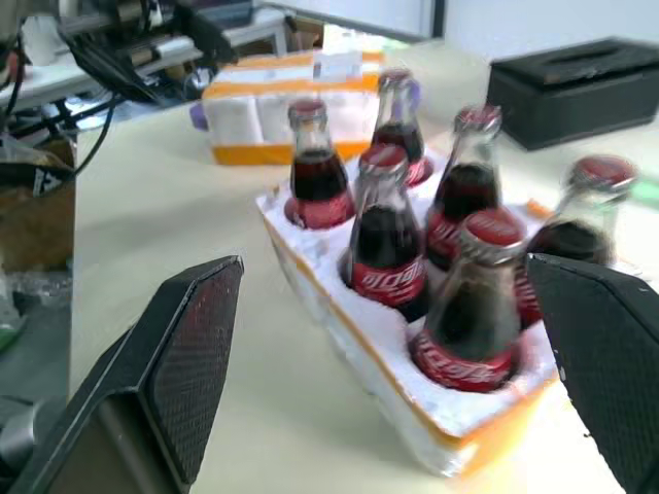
Q: please estimate depth for pixel 506,255
In inches, please. Leave out the unit.
A: 6.6
Q: How far off is pixel 185,346 from whoever took this picture in inches? Leave out the unit.
A: 2.6
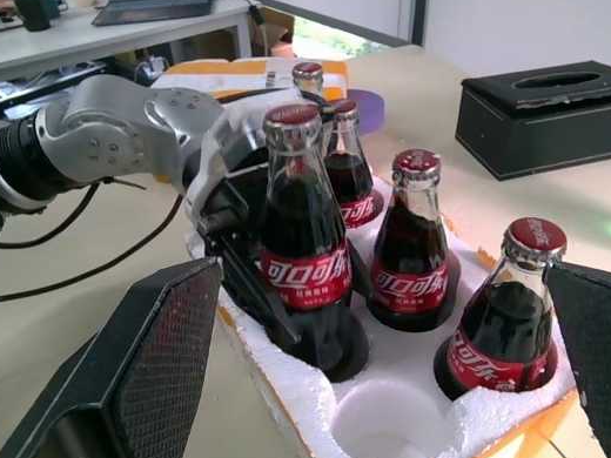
Q: please estimate depth for pixel 319,160
In inches, please. Leave out the unit.
A: 9.4
Q: How far off is pixel 257,65 from whoever took this picture in inches? Leave out the unit.
A: 26.0
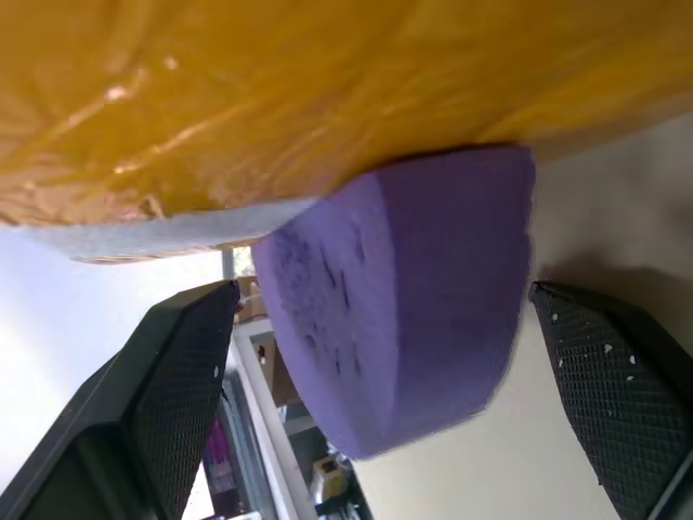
Q: please estimate depth for pixel 415,341
In inches, please. Leave out the unit.
A: 2.6
Q: How far off is pixel 168,443 from whoever took this picture in inches? Leave out the unit.
A: 2.6
